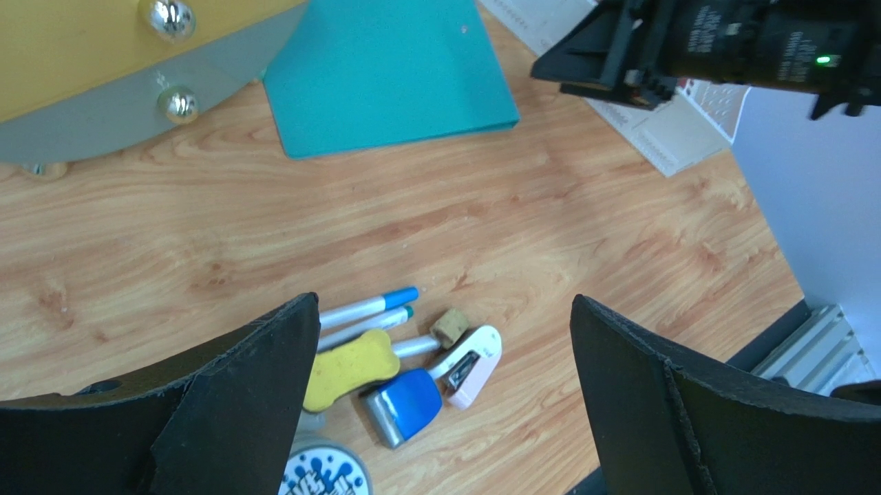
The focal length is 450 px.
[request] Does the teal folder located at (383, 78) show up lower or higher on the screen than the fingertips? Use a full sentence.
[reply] In the frame, the teal folder located at (383, 78) appears higher than the fingertips.
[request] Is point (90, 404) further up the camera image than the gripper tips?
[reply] No.
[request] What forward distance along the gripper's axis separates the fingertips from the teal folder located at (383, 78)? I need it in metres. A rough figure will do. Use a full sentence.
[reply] The forward offset of the teal folder located at (383, 78) from the gripper's fingertips along the tool axis is 0.31 m.
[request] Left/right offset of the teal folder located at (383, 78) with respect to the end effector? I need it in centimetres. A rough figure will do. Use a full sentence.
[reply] The arm's lateral step to align the jaws with the teal folder located at (383, 78) is 6 cm left.
